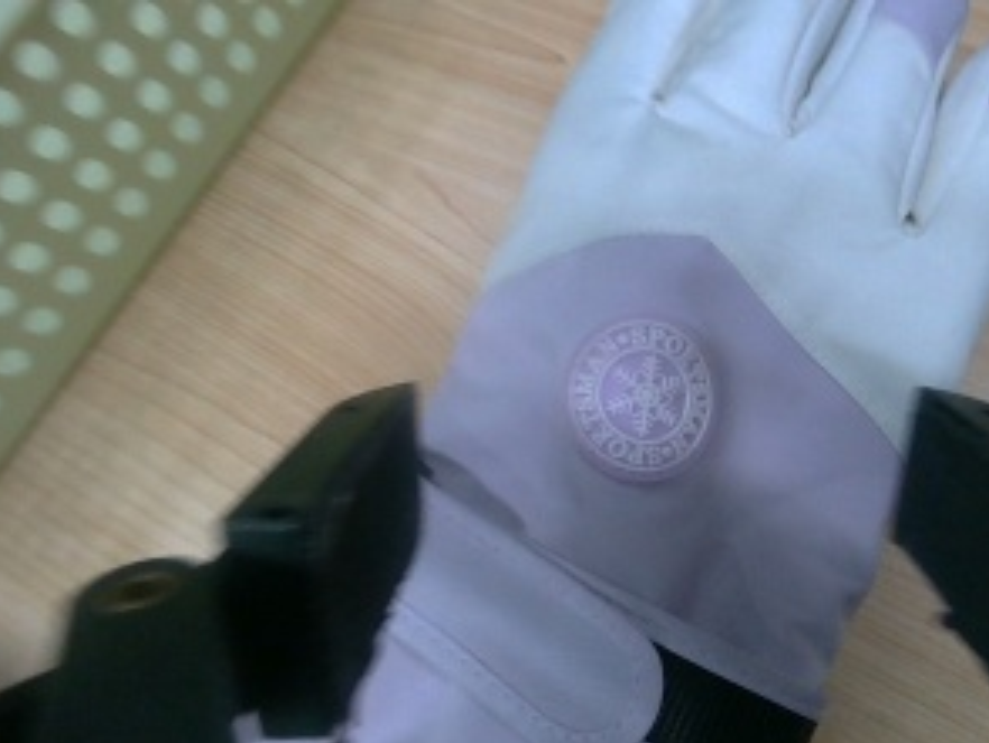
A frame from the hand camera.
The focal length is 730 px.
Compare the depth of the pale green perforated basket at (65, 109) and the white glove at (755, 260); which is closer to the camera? The white glove is closest.
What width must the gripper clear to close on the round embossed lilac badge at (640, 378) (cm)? Something like 2.6cm.
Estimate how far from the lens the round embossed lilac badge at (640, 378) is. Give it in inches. About 5.2in.
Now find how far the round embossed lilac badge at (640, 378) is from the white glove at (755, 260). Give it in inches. The distance is about 1.3in.
